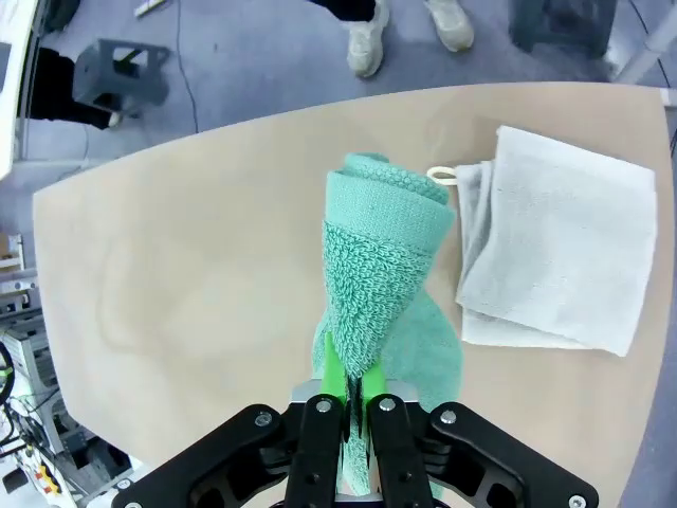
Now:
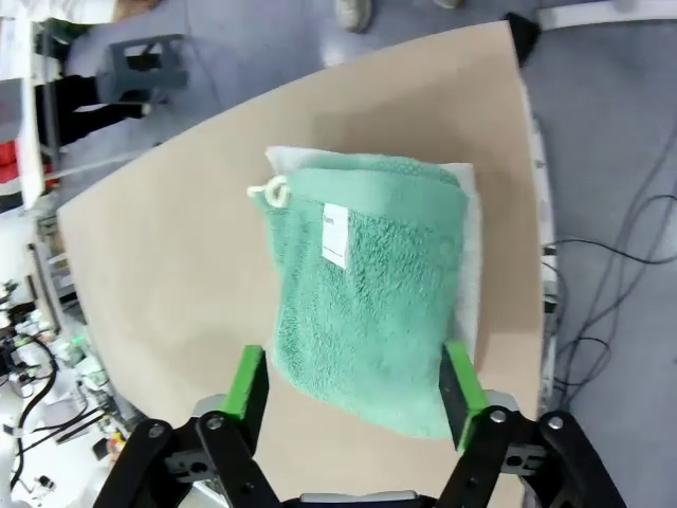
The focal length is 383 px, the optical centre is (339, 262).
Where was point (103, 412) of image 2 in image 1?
[25, 441]
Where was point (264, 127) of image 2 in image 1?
[445, 114]
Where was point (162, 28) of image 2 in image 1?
[150, 37]
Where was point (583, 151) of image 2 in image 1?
hidden
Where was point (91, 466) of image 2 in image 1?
[3, 497]
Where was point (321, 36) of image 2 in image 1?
[324, 74]
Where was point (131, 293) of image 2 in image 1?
[146, 292]
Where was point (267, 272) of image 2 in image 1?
hidden
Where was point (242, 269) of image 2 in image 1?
hidden
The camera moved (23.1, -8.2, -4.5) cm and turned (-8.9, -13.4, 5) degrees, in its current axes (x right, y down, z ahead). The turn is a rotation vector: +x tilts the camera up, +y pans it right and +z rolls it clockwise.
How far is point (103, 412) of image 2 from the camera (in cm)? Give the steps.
Same point in image 1: (25, 441)
Lens distortion: too large to triangulate
Depth by eye ≈ 196.1 cm
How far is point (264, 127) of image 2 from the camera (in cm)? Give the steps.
Same point in image 1: (445, 114)
Lens distortion: too large to triangulate
Depth by eye ≈ 33.1 cm
